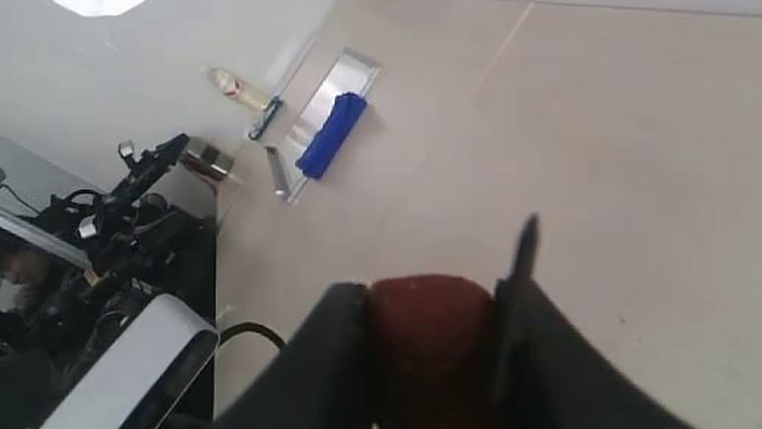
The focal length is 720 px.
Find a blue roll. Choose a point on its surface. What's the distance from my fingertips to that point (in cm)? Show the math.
Where the fingertips would meet: at (429, 335), depth ≈ 12.0 cm
Blue roll: at (350, 107), depth ≈ 123.6 cm
Ahead = object depth - fingertip depth = 123.6 - 12.0 = 111.6 cm
Right of the fingertips ≈ -12.2 cm
Down from the fingertips ≈ -7.4 cm
Distance = √(ahead² + right² + down²) = √(111.6² + (-12.2)² + (-7.4)²) = 112.5 cm
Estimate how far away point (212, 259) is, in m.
1.575
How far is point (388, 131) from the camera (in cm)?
106.7
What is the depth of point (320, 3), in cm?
203.4
